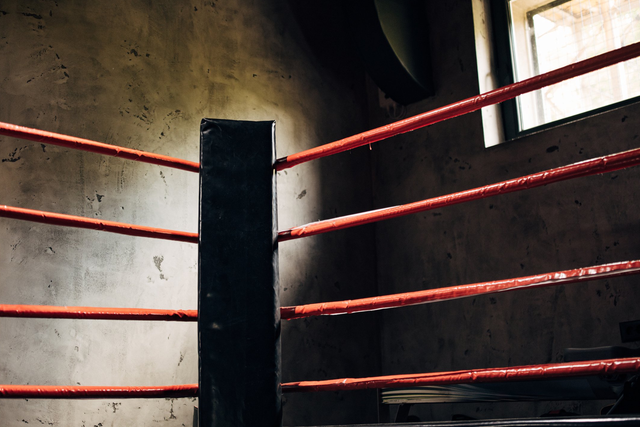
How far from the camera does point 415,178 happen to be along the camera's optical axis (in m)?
4.15

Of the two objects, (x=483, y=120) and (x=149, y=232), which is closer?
(x=149, y=232)

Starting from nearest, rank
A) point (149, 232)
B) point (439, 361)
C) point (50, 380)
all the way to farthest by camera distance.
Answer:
1. point (149, 232)
2. point (50, 380)
3. point (439, 361)

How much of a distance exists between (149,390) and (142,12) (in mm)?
2300

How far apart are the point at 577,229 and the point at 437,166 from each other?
2.78ft

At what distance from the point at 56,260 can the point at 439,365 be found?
2.07m

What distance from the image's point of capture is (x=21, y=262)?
2.73m

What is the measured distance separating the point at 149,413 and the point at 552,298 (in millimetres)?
1954

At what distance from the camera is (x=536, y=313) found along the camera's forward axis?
3.60 metres

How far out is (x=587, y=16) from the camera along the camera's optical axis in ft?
12.9

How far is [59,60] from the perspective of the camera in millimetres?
2997

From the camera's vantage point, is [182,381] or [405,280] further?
[405,280]

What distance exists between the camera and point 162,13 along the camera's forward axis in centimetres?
346

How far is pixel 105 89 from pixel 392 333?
6.85 feet

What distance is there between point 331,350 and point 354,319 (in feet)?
0.87

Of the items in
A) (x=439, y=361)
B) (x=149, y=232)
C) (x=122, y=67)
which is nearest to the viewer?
(x=149, y=232)

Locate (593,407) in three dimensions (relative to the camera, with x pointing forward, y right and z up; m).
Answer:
(3.36, 1.21, -0.86)

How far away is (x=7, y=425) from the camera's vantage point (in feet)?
8.38

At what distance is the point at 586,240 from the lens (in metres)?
3.50

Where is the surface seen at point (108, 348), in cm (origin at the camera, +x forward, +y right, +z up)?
(293, -88, -56)

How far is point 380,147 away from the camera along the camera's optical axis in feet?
14.4

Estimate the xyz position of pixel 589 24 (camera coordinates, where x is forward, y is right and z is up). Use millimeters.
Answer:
(3892, 1421, 1001)

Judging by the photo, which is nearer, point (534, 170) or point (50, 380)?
point (50, 380)
